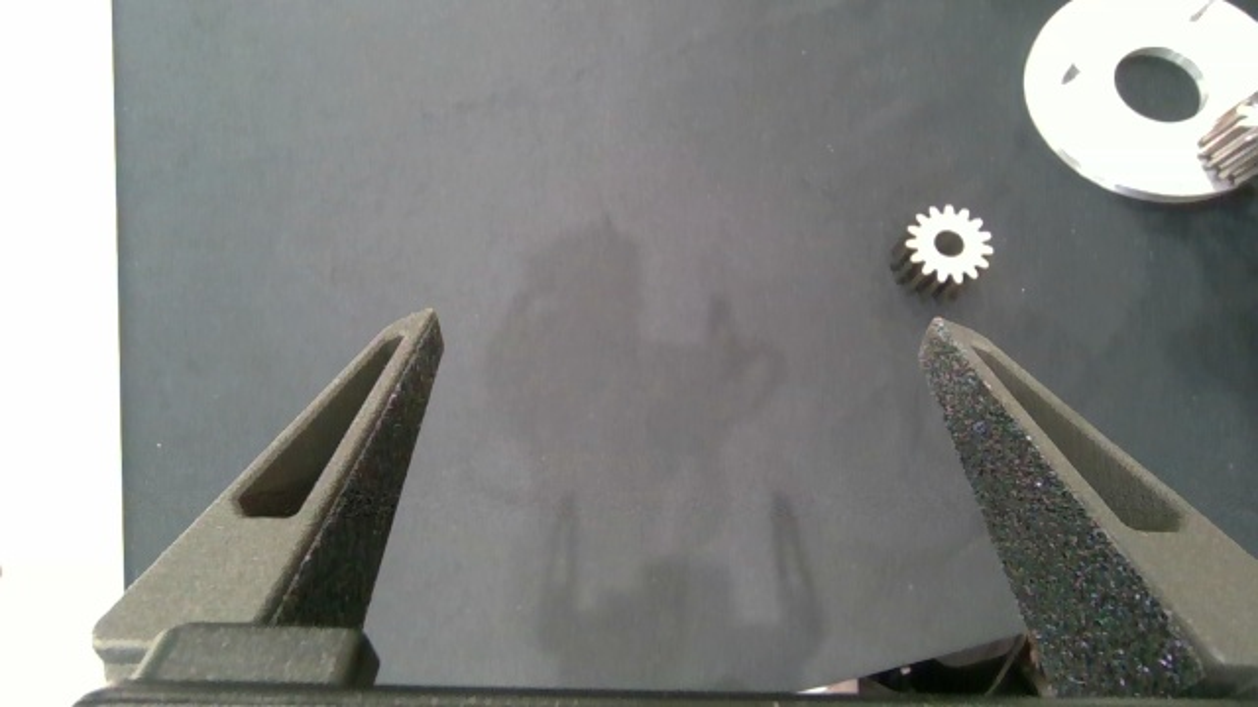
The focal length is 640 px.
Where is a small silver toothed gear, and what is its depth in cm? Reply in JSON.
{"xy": [940, 254], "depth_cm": 31.5}
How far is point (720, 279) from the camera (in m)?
0.346
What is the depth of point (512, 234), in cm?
35.9
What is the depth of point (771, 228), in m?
0.352
